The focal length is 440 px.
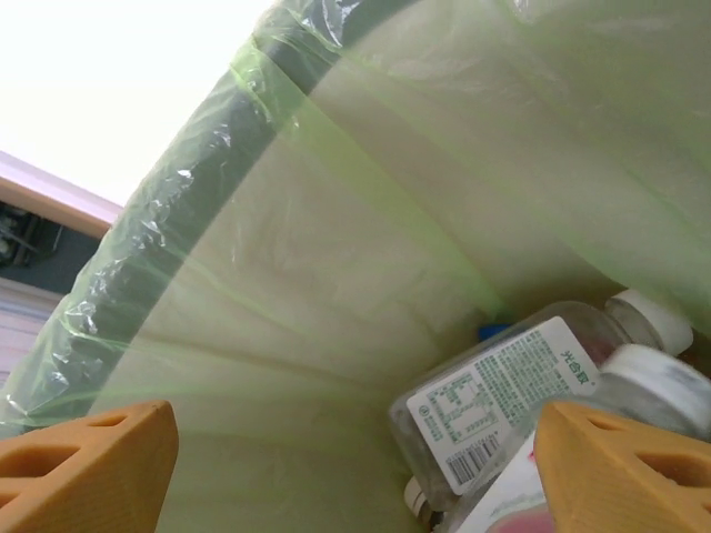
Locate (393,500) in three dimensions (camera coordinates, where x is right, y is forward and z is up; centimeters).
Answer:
(2.6, 27.6, -15.0)

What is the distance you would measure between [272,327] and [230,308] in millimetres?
23

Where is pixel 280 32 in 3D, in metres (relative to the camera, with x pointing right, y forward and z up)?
(-0.021, 0.127, 0.067)

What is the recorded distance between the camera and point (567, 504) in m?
0.081

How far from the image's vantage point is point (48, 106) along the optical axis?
44.5 cm

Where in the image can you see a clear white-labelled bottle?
(500, 405)

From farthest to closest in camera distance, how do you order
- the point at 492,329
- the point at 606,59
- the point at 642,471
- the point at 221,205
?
the point at 492,329 → the point at 221,205 → the point at 606,59 → the point at 642,471

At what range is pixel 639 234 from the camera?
166mm

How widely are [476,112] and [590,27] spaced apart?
47 mm

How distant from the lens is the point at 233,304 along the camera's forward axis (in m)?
0.165

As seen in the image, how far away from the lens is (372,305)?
21.1cm

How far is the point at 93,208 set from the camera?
637mm

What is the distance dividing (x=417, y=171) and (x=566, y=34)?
0.071 m

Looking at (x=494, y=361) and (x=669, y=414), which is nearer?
(x=669, y=414)

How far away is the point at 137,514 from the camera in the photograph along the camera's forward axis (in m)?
0.079

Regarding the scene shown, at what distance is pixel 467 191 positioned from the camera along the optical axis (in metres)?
0.181

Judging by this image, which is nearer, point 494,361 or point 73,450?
point 73,450

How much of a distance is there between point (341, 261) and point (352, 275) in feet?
0.036
